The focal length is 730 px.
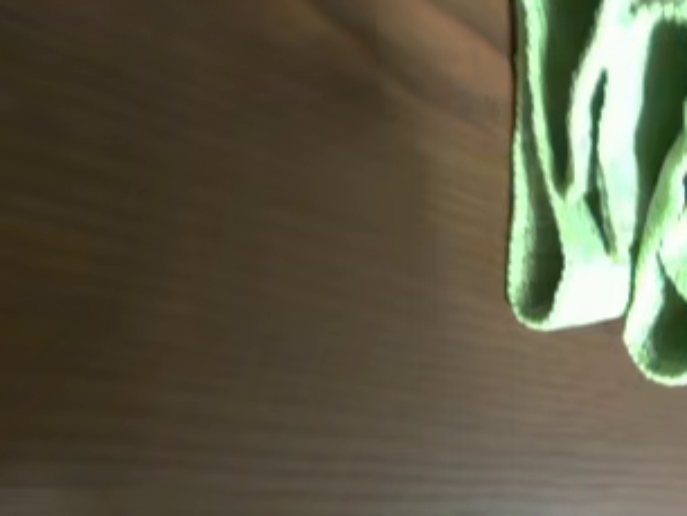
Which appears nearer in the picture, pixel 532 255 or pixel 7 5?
pixel 7 5

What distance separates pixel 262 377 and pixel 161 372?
0.021 m

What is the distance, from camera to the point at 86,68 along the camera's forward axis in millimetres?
124

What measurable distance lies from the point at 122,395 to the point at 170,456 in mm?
16

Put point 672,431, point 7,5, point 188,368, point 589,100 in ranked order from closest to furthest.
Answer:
1. point 7,5
2. point 188,368
3. point 589,100
4. point 672,431

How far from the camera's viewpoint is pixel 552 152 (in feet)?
0.567

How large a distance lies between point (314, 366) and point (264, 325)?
15mm

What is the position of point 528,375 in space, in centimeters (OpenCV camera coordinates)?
(5.0, 3.2, 19.5)

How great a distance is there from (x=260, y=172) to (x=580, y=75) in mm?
73

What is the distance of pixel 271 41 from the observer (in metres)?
0.143

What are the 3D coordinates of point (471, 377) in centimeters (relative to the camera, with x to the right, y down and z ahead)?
(3.3, 3.0, 18.2)

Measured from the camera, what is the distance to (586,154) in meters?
0.169

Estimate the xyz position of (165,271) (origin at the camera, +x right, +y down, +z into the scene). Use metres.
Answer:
(-0.032, 0.003, 0.135)

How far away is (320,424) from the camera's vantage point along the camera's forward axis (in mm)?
158

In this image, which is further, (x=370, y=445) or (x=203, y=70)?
(x=370, y=445)

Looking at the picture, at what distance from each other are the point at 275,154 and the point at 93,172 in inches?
1.38

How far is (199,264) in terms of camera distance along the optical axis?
0.454 feet

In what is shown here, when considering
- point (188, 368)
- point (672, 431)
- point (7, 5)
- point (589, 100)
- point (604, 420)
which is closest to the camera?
point (7, 5)

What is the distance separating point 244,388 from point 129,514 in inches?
1.24

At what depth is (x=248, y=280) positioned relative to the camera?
144 mm

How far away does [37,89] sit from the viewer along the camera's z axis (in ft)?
0.394

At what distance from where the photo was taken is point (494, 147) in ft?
0.586

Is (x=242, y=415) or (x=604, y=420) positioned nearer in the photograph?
(x=242, y=415)
